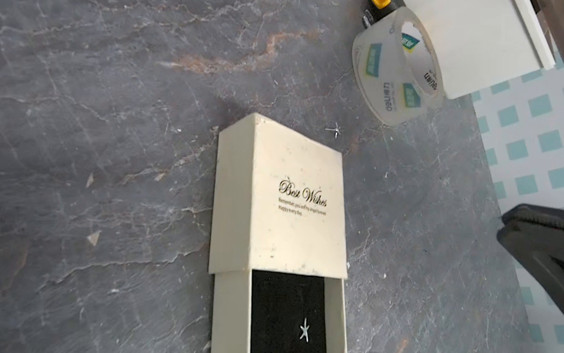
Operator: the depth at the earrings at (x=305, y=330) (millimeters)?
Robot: The earrings at (x=305, y=330) sits about 202 millimeters away.
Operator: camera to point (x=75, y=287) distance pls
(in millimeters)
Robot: Roughly 146 millimeters.
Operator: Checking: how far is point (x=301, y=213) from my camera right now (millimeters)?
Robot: Its depth is about 200 millimeters.
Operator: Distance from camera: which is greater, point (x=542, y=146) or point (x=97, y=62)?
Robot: It's point (x=542, y=146).
